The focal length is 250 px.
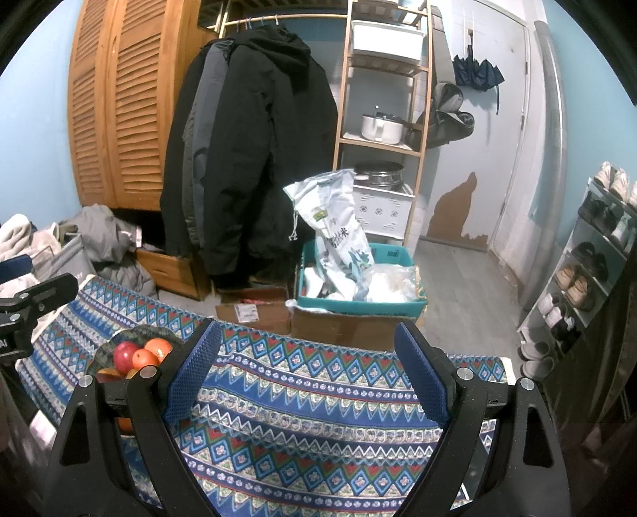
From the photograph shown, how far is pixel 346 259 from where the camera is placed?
643 millimetres

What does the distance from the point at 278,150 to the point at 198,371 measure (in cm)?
61.1

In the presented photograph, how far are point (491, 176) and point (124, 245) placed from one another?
214.4 centimetres

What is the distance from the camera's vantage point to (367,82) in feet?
2.69

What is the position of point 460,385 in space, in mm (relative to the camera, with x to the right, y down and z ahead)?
(51, 43, 62)

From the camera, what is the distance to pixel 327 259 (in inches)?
26.09

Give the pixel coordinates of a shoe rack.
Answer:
(589, 271)

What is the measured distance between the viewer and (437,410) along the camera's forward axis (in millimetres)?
61

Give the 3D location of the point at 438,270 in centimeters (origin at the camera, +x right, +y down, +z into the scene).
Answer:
(80.0, 8.2, 135.0)

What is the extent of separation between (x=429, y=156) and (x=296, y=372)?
40.25 inches

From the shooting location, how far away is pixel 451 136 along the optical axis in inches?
26.62

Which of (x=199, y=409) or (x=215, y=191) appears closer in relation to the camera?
(x=199, y=409)

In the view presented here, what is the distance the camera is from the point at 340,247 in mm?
639

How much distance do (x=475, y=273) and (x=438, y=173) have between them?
70.3 cm

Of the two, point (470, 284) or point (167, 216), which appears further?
point (470, 284)

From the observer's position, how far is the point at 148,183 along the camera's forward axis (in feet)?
2.39

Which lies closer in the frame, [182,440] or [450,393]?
[450,393]

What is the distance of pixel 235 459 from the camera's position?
25.2cm
